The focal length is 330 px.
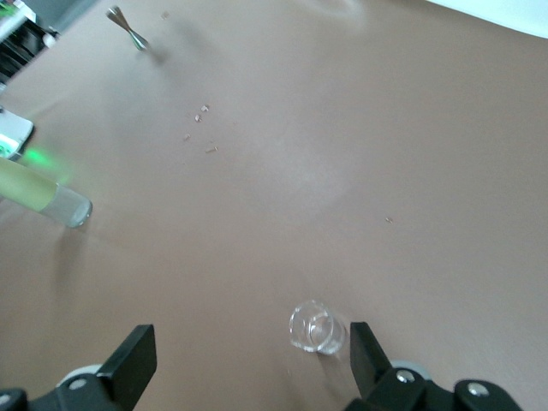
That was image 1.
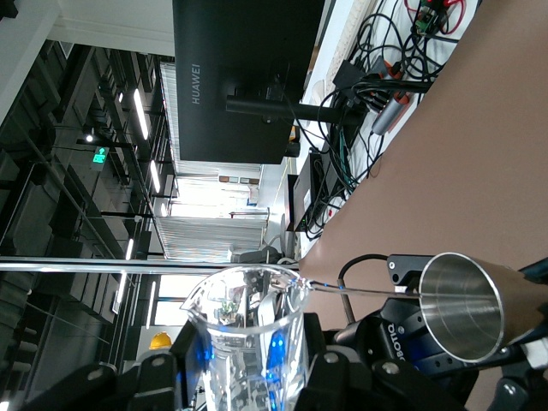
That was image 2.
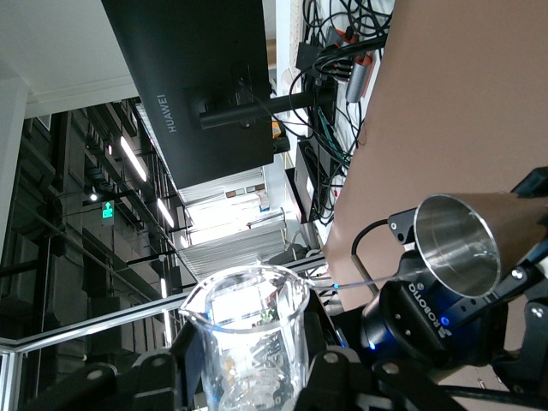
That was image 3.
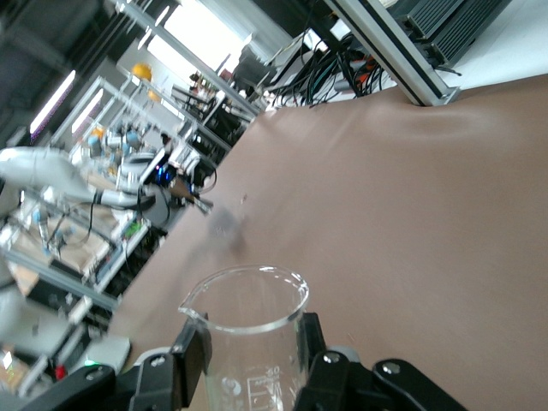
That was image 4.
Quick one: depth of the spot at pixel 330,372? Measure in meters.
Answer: 0.106 m
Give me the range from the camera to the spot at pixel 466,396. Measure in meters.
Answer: 0.268 m
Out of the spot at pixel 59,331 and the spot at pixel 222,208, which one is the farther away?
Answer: The spot at pixel 222,208
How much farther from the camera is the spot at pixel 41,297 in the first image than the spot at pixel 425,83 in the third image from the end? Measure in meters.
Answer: 0.128 m
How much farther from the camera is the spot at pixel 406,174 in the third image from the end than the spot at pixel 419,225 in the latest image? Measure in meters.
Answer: 0.163 m
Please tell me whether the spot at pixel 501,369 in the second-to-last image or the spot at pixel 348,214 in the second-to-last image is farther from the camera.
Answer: The spot at pixel 348,214 in the second-to-last image
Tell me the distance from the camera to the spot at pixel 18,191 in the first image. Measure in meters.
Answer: 0.612 m
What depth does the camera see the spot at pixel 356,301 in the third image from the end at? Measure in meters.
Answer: 0.743 m
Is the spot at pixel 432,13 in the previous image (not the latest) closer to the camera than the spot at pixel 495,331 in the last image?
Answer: No
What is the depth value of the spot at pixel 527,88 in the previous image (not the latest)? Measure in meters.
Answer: 0.308 m
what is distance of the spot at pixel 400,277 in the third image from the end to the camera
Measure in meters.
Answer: 0.269 m
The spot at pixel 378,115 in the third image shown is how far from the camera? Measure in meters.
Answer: 0.599 m
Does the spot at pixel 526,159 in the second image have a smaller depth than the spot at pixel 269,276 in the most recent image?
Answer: No
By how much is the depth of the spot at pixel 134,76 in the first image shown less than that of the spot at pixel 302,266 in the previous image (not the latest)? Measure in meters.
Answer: 0.295 m
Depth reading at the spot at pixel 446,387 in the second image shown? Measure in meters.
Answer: 0.219 m
